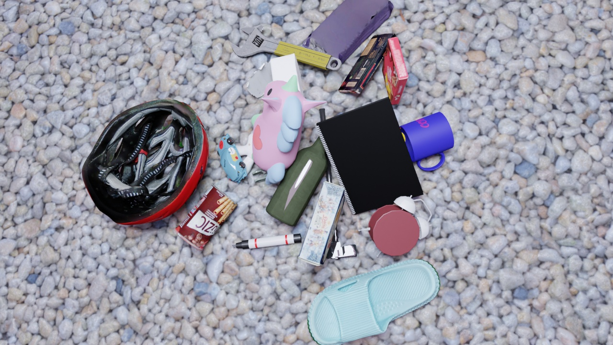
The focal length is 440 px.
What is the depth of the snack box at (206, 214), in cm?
90.9
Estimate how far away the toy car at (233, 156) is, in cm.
93.7
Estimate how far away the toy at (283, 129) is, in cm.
83.8
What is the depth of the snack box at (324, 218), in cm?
83.0
